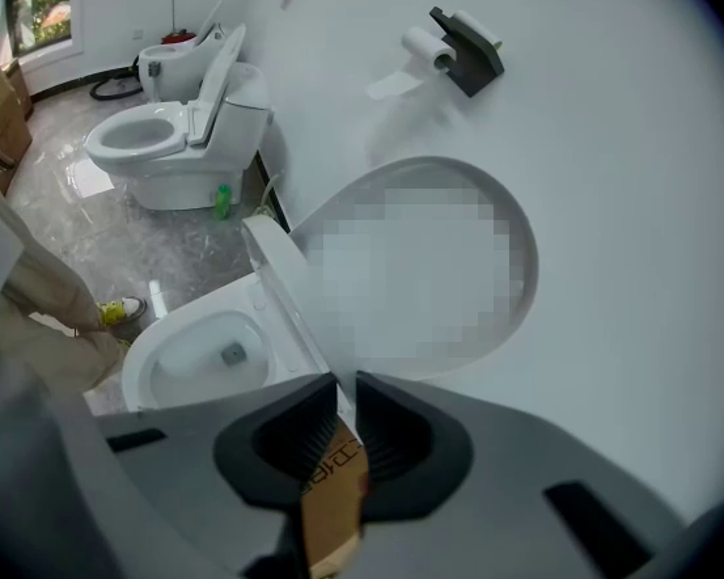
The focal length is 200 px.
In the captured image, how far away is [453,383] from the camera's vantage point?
55.0cm

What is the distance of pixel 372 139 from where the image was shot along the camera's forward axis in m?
0.47

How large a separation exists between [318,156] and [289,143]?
0.25m

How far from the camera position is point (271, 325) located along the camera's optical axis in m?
0.47

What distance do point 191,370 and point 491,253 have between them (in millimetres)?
835

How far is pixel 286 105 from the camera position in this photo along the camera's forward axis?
2.140ft

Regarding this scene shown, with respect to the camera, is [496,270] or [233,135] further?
[233,135]

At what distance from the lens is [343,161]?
567 millimetres

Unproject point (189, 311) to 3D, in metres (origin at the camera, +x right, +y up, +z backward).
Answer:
(-0.418, -0.060, -0.381)

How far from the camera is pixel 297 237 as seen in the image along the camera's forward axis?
0.37 metres

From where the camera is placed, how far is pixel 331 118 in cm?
52.4

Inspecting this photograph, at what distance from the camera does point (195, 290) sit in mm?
709

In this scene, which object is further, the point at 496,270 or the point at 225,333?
the point at 225,333

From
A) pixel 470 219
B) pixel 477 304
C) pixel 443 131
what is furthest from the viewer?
pixel 443 131

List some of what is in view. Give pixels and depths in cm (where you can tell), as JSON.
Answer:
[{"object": "toilet seat", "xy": [286, 287]}, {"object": "bowl", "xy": [157, 330]}, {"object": "lid", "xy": [520, 227], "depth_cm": 19.8}]

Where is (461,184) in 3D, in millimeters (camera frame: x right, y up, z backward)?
(133, 136, -226)

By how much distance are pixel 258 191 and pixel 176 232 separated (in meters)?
0.52

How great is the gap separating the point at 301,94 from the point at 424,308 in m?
0.92
